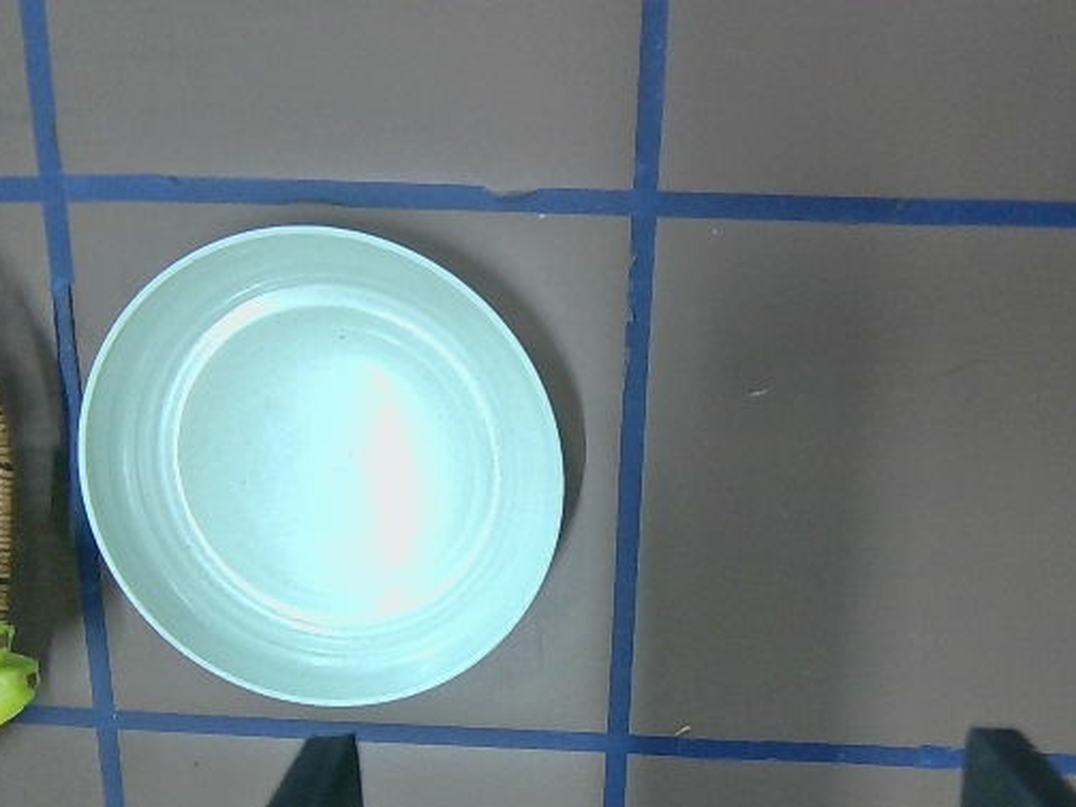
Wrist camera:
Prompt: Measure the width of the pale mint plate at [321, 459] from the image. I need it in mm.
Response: Around 193 millimeters across.

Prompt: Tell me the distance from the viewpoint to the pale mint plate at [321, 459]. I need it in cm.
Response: I'd estimate 41.7 centimeters.

